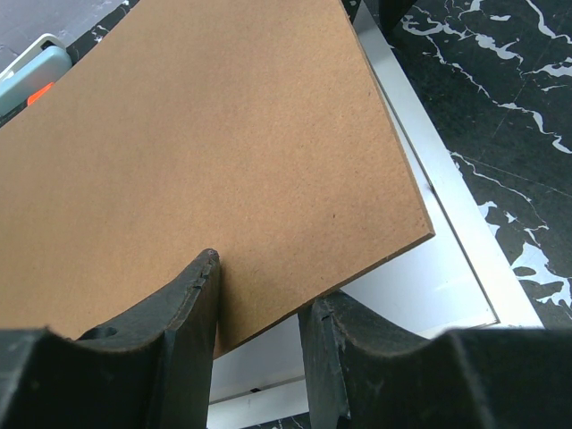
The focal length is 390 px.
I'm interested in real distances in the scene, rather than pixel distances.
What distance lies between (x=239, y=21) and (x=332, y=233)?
5.50 inches

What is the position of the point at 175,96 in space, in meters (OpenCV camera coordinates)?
(-0.063, -0.068, 0.219)

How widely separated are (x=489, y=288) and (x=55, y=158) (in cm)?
30.9

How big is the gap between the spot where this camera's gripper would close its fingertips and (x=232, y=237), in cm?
1.6

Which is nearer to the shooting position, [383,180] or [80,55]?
[383,180]

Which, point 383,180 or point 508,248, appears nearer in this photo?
point 383,180

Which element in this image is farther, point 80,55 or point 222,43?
point 80,55

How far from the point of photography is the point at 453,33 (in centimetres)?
26.1

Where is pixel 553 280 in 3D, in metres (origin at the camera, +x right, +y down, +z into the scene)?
(0.127, 0.031, 0.188)

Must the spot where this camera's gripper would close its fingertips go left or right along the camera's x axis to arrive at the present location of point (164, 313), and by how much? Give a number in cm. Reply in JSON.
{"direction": "left", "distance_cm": 1.8}

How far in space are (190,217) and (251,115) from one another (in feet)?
0.18

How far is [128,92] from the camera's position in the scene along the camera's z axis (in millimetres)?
259

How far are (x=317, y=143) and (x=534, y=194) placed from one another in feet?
0.44

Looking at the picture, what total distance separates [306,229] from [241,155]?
0.05 m

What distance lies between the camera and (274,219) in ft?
0.47

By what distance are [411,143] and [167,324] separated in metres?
0.19

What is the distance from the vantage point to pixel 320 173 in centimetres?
13.9

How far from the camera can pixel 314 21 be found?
0.17 m

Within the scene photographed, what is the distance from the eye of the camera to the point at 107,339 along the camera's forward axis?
67 mm

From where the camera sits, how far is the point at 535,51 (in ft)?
0.77

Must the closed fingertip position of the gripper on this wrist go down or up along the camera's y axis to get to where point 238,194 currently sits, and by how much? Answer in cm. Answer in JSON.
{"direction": "up", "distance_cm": 2.8}

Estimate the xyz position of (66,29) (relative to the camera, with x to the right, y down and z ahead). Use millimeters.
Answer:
(-263, -221, 447)

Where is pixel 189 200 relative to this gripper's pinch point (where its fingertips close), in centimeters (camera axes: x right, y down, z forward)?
(-3.5, -2.6, 3.1)

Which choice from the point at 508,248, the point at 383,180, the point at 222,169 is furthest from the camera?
the point at 508,248

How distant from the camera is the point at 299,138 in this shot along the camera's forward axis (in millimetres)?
150

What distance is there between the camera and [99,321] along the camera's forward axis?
0.640 ft

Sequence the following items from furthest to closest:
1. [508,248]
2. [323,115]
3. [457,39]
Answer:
[457,39] → [508,248] → [323,115]
